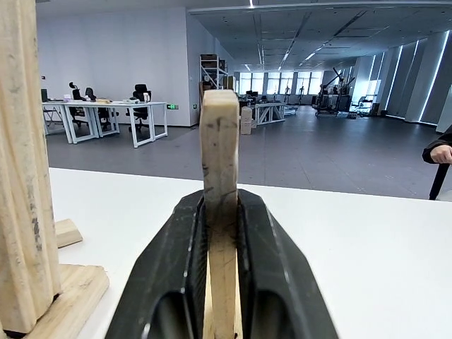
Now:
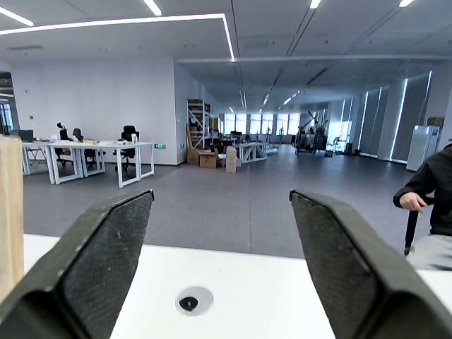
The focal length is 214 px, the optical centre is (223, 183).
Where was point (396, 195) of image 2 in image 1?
[427, 148]
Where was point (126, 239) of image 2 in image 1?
on the gripper
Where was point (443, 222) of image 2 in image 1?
out of view
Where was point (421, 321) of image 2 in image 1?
on the gripper
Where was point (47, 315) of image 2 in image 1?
on the gripper
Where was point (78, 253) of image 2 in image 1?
on the gripper
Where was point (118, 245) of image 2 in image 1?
on the gripper
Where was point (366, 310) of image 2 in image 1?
on the gripper
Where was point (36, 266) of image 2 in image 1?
on the gripper
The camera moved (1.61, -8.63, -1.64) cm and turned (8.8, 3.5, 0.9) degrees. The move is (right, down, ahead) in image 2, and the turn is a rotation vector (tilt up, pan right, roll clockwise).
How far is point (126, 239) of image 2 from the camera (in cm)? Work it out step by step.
Match in image 1: it moves with the camera, so can't triangulate
Depth ≈ 7.7 cm
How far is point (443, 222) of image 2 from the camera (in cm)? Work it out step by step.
Match in image 1: out of view, so can't triangulate
Depth ≈ 101.8 cm
